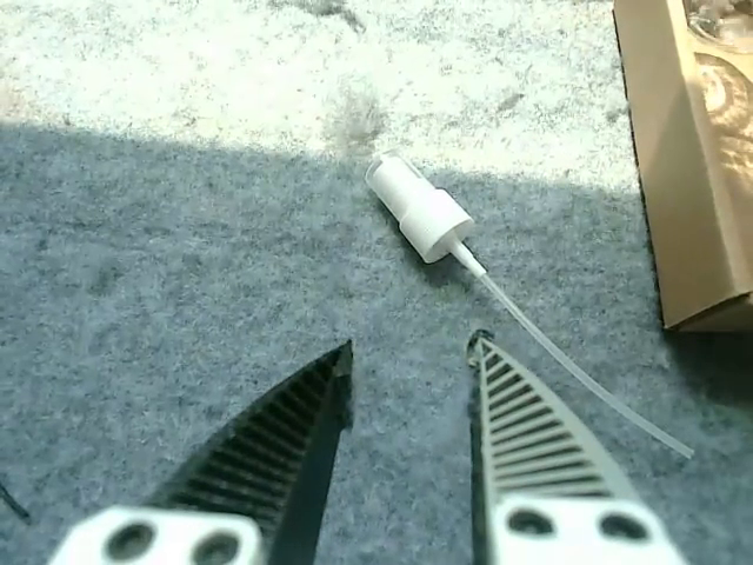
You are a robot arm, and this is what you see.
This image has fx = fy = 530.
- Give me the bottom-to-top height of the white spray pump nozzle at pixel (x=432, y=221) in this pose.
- 2.1 cm
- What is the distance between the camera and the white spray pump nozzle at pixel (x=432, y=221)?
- 18.4 cm
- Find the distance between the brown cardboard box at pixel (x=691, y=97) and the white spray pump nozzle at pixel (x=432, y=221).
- 9.6 cm
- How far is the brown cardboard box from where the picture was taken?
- 17.9 cm
